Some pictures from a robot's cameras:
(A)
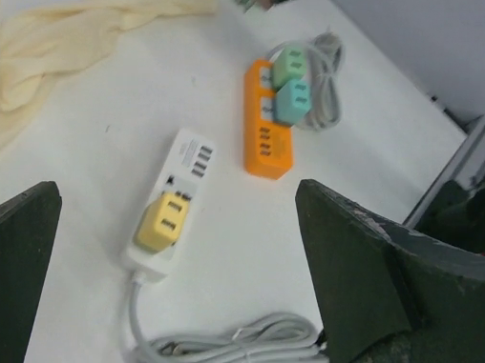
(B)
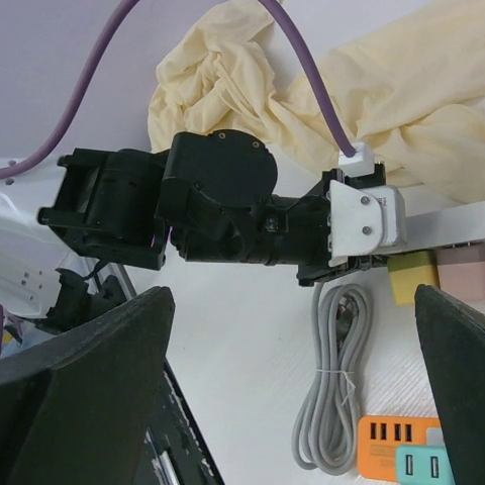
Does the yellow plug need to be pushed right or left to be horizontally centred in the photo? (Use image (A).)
right
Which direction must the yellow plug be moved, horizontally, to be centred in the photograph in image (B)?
left
